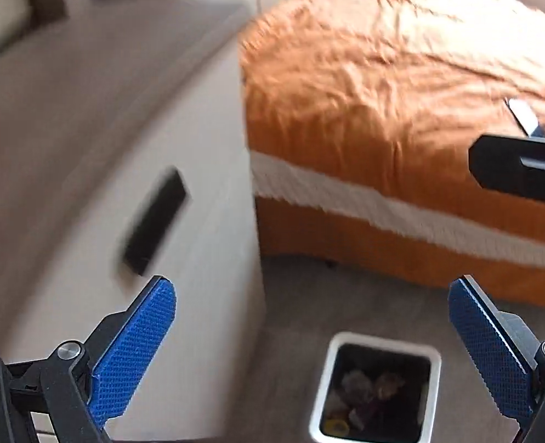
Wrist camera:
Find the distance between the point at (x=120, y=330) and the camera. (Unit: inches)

I'd estimate 3.2 inches.

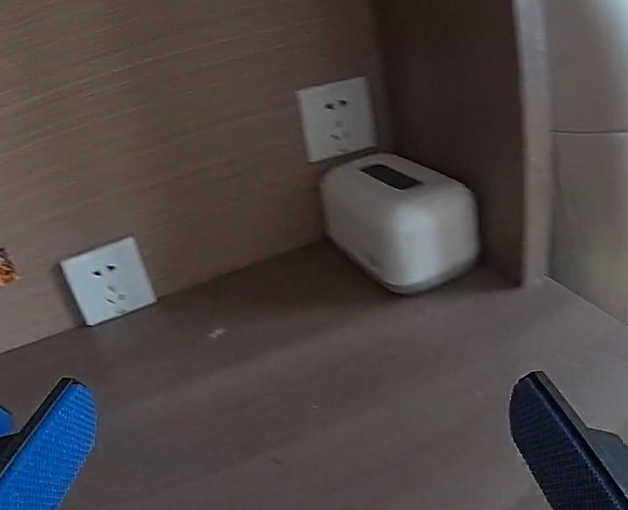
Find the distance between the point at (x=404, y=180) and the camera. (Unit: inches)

I'd estimate 20.1 inches.

